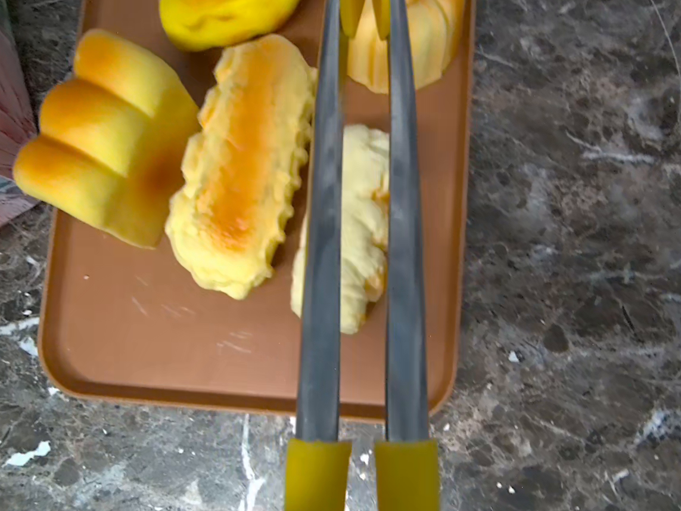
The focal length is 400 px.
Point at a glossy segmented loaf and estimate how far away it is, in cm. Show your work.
Position in the image: (244, 158)
Opposite edges: (209, 288), (278, 35)
Span in the image = √((278 - 209)² + (288 - 35)²) = 262 px
Real span ≈ 14.5 cm
Depth = focal length · real span / span in the image = 400 · 14.5 / 262 = 22.1 cm
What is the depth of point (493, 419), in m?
0.261
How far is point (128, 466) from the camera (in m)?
0.263
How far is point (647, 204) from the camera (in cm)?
27.1
